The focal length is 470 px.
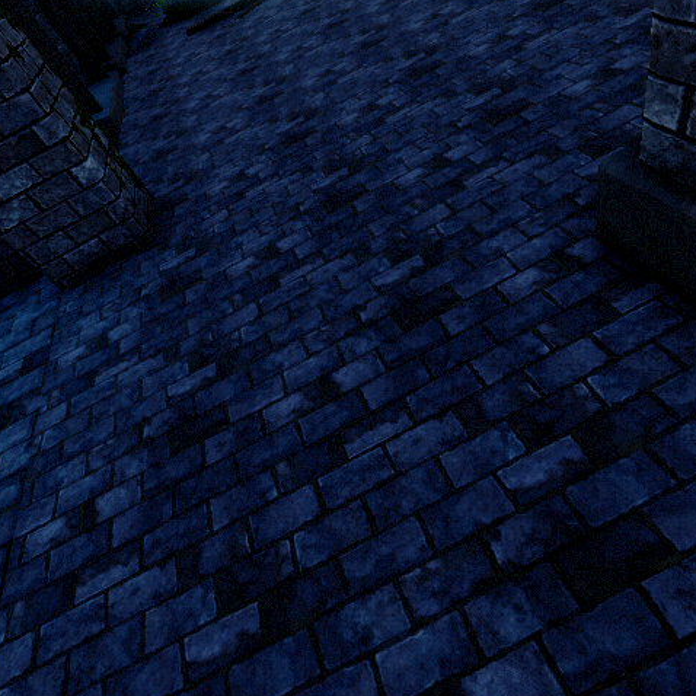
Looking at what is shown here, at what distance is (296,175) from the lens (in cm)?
427

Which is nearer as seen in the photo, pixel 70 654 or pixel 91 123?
pixel 70 654

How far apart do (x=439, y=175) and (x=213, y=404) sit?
2319 mm

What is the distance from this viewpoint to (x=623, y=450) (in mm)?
1864

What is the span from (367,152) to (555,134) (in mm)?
1559

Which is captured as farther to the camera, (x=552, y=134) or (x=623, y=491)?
(x=552, y=134)

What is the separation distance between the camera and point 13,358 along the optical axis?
4014mm

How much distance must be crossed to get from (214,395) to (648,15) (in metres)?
4.75

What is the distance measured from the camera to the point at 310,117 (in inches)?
196

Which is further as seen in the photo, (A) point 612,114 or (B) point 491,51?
(B) point 491,51

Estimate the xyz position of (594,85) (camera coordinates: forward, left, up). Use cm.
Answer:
(349, -192, 204)

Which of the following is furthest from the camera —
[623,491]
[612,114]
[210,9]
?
[210,9]

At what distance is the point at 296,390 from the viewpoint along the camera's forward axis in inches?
105

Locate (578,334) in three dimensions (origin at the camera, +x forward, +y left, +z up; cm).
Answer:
(225, -113, 7)

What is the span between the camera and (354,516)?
2100mm

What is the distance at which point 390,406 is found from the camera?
2.38 m

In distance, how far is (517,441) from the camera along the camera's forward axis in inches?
80.2

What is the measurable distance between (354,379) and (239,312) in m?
1.16

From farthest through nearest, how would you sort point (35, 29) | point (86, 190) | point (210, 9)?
point (210, 9) → point (35, 29) → point (86, 190)

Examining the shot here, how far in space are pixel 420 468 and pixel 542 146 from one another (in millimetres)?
2522

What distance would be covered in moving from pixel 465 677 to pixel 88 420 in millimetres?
2694

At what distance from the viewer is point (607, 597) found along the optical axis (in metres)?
1.61

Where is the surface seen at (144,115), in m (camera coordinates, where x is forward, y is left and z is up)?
(7.23, 3.18, 3.66)
